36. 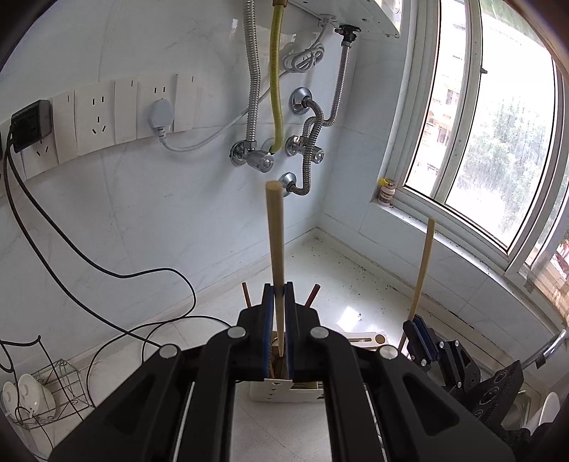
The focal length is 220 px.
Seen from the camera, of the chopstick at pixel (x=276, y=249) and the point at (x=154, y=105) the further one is the point at (x=154, y=105).
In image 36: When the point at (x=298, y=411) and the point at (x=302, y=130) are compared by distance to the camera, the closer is the point at (x=298, y=411).
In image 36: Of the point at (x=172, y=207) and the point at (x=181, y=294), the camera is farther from the point at (x=181, y=294).
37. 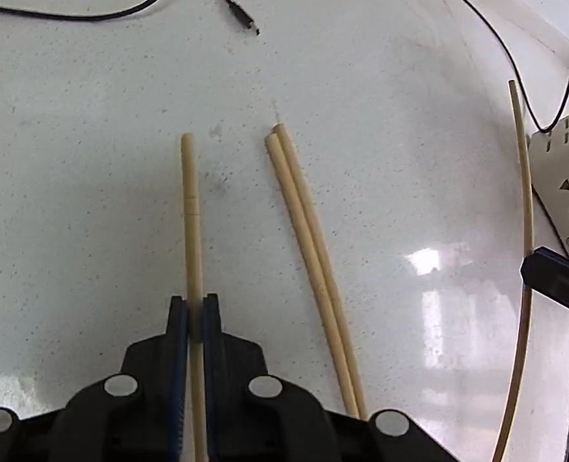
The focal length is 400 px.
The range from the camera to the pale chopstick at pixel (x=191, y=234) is 13.6 cm.
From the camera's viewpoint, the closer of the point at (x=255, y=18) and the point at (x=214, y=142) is the point at (x=214, y=142).
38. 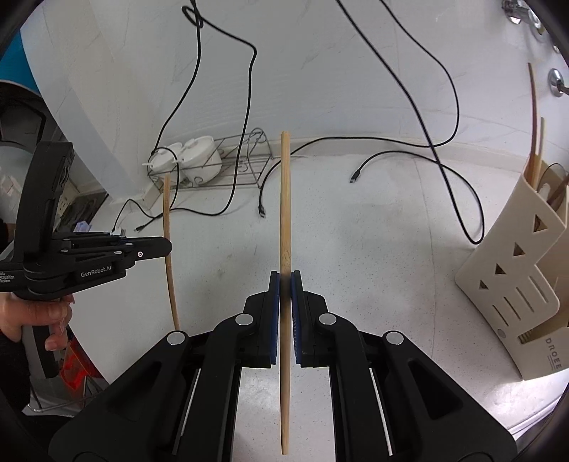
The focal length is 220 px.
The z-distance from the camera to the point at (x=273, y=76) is 32.3 cm.
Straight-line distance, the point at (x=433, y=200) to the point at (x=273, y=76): 34.2 cm.
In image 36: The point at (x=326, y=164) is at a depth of 61.7 cm.
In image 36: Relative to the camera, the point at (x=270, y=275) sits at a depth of 62.0 cm.
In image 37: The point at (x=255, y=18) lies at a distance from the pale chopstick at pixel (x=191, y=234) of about 19.3 cm.
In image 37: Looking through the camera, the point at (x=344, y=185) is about 25.1 cm away.
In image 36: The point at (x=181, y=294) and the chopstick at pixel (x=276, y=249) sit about 43.7 cm from each other.
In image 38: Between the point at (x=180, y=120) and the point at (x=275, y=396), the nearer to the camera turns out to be the point at (x=275, y=396).
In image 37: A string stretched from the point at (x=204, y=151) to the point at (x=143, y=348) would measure 14.3 cm.
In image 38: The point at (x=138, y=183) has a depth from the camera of 46.4 cm.
